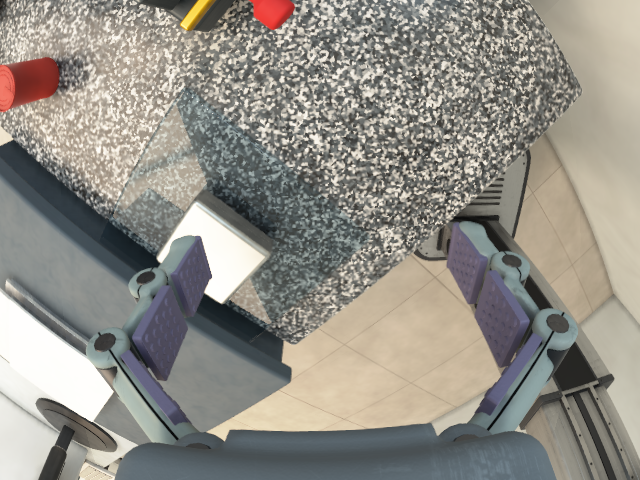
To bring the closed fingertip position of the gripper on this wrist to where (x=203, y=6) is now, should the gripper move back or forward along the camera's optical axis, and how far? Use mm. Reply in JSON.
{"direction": "forward", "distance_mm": 80}

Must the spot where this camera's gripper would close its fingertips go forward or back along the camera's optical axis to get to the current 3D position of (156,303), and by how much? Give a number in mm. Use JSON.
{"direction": "back", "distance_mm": 42}

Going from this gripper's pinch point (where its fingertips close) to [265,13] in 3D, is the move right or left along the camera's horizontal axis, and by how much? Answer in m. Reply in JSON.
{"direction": "left", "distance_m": 0.047}

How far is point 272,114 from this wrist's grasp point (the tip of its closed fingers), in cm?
32.1

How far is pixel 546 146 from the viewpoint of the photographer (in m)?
1.135

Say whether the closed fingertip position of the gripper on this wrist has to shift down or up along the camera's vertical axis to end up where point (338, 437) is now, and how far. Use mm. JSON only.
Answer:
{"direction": "down", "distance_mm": 30}

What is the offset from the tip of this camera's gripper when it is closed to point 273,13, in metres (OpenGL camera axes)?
(-0.040, 0.185, -0.080)

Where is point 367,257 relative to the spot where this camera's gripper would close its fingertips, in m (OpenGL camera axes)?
(0.072, -0.023, -0.380)

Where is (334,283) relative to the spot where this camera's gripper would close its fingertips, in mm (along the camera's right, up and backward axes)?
(21, -68, -406)

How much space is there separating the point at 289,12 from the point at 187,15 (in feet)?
0.292

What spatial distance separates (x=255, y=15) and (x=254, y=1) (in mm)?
13

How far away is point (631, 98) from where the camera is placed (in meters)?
0.453

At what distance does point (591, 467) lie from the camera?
0.317 meters

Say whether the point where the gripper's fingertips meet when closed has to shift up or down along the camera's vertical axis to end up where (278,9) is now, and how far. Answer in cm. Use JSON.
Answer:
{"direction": "up", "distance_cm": 18.7}

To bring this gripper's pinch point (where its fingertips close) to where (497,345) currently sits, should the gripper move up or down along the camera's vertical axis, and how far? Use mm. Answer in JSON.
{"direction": "down", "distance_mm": 30}

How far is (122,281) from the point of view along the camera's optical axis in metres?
0.457

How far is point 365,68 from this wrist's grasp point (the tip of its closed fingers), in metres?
0.326

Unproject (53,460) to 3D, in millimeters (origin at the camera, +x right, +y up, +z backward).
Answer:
(-694, -574, -525)

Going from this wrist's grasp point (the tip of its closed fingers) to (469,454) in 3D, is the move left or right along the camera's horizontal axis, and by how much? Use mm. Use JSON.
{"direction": "right", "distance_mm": 20}
